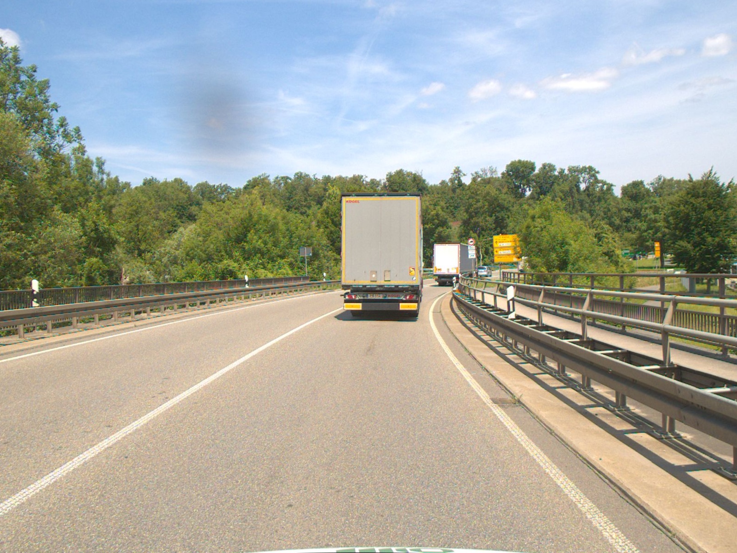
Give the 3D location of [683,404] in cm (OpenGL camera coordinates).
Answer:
(240, -93, -572)

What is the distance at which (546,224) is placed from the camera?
55713 millimetres

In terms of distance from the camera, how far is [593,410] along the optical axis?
8139 mm

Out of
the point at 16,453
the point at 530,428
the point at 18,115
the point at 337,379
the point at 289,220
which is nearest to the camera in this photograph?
the point at 16,453

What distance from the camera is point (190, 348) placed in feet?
48.9

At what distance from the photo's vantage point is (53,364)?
475 inches

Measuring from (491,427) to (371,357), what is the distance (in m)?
6.13

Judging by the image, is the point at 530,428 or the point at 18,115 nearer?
the point at 530,428

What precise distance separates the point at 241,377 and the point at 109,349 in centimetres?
467

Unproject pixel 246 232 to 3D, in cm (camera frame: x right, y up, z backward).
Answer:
(-940, 327, -5720)

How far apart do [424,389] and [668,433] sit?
3.83 meters

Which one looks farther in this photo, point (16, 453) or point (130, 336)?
point (130, 336)

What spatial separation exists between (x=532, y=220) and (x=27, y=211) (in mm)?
38431

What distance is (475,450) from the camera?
21.5 feet

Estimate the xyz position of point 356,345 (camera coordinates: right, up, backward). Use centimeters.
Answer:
(-25, -140, -1589)

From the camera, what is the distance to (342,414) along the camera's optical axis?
827 cm

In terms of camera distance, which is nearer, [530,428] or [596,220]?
[530,428]

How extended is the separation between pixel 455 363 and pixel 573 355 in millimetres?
4091

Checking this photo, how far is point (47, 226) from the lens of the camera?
25.8 meters

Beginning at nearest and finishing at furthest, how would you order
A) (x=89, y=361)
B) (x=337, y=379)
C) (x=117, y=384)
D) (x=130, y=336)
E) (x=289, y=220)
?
(x=117, y=384) → (x=337, y=379) → (x=89, y=361) → (x=130, y=336) → (x=289, y=220)

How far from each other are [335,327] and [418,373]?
9147 mm

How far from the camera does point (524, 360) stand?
12.5m

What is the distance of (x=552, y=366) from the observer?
38.1 feet
